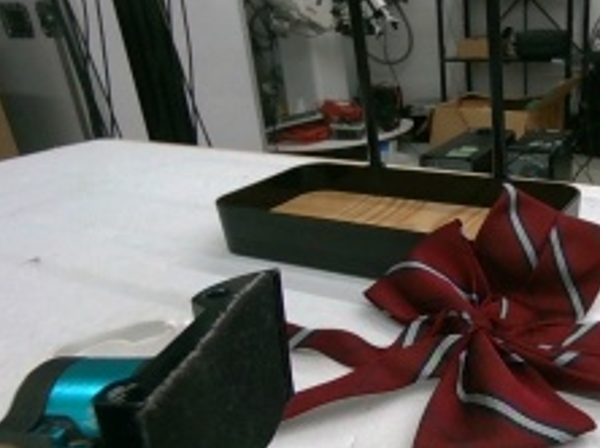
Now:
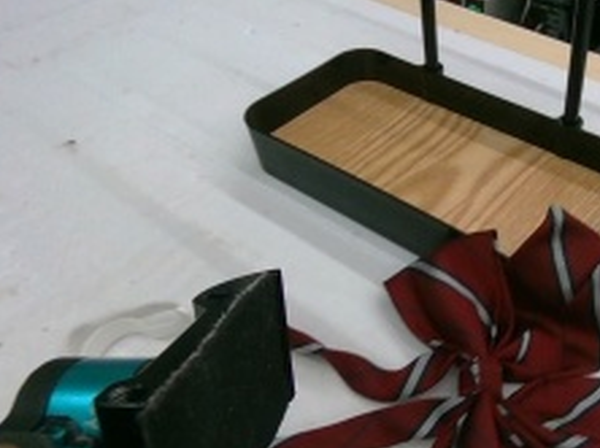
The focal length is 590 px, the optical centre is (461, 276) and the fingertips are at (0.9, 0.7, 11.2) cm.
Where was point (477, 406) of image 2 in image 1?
[475, 339]
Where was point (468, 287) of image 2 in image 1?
[444, 272]
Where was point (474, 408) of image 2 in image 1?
[472, 342]
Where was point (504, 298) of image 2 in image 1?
[477, 273]
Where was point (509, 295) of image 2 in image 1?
[481, 270]
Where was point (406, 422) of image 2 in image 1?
[411, 363]
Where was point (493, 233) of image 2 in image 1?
[458, 222]
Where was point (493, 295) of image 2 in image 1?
[467, 272]
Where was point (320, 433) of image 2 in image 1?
[328, 383]
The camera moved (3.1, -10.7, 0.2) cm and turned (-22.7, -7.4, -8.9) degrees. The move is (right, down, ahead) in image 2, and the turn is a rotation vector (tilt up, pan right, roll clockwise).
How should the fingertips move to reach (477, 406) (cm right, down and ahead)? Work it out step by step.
Match in image 1: (475, 339)
Lens distortion: small
With the camera's turn undone = (475, 339) rotated by (22.7, 7.4, 8.9) degrees = (563, 108)
Disparity in y = 108 - 406 = -298 px
Pixels from centre = 108 - 276 = -168 px
Depth = (focal length * move down - pixels from centre * move ahead) / disparity = (590 * (-10.7) - (-168) * 0.2) / (-298) = (-6313 - (-33.6)) / (-298) = -6279.4 / (-298) = 21.1 cm
Right of the camera = (x - centre x) * depth / focal length = (477 - 461) * 21.1 / 590 = 0.6 cm
Down from the camera = (y - centre y) * depth / focal length = (406 - 276) * 21.1 / 590 = 4.6 cm
Offset = (right, down, depth) - fingertips = (0.6, 4.6, 21.1) - (0.9, 0.7, 11.2) = (-0.3, 3.9, 9.9) cm
Between the fingers? no
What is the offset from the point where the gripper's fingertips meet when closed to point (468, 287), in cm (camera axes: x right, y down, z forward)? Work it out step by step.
Match in image 1: (444, 272)
Lens distortion: small
With the camera's turn undone = (444, 272) rotated by (22.7, 7.4, 8.9) degrees = (543, 28)
Disparity in y = 28 - 287 = -259 px
Pixels from centre = 28 - 276 = -248 px
Depth = (focal length * move down - pixels from centre * move ahead) / disparity = (590 * (-10.7) - (-248) * 0.2) / (-259) = (-6313 - (-49.6)) / (-259) = -6263.4 / (-259) = 24.2 cm
Right of the camera = (x - centre x) * depth / focal length = (468 - 461) * 24.2 / 590 = 0.3 cm
Down from the camera = (y - centre y) * depth / focal length = (287 - 276) * 24.2 / 590 = 0.5 cm
Offset = (right, down, depth) - fingertips = (0.3, 0.5, 24.2) - (0.9, 0.7, 11.2) = (-0.6, -0.2, 13.0) cm
Between the fingers? no
